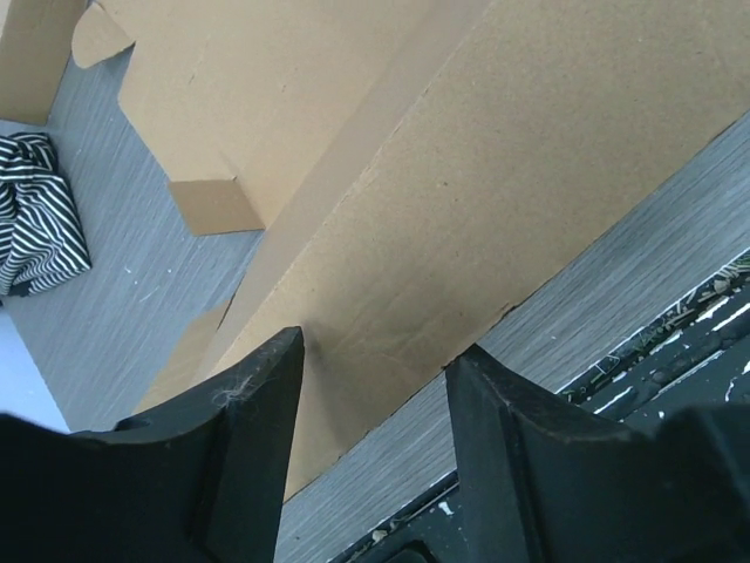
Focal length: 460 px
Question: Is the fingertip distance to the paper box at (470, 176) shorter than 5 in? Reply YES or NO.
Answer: YES.

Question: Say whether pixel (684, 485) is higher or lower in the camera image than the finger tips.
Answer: Lower.

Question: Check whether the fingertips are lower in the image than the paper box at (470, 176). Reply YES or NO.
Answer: YES.

